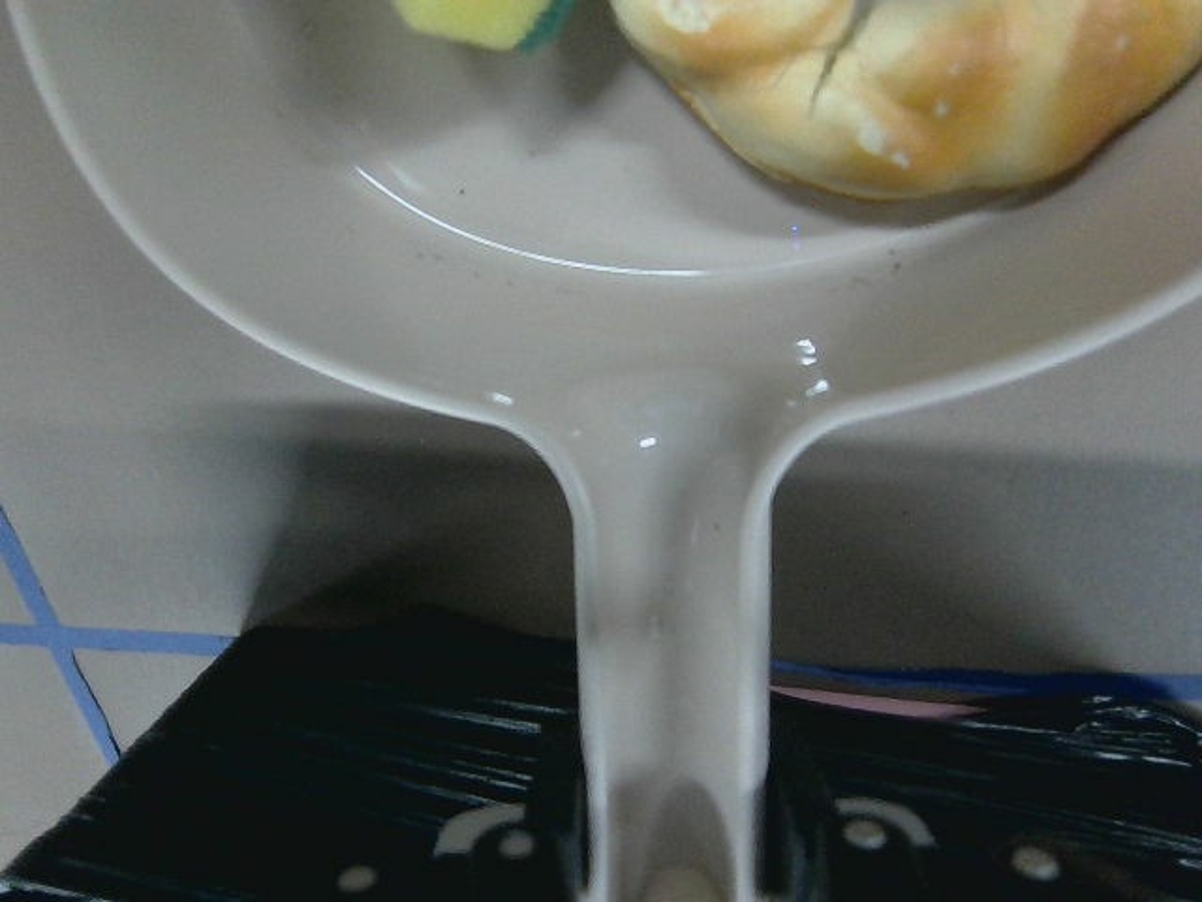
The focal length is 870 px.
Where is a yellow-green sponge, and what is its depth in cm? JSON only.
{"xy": [498, 29], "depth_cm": 15.9}
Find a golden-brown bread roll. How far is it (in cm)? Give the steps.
Pixel: (878, 98)
Endpoints: (686, 99), (1157, 99)
Span in pixels = 1157 − 686 = 471 px
True span ≈ 8.5 cm
Depth = focal length × true span ÷ span in pixels = 870 × 8.5 ÷ 471 = 15.7 cm
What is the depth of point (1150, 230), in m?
0.147
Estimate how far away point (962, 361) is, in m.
0.147
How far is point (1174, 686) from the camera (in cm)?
24.3
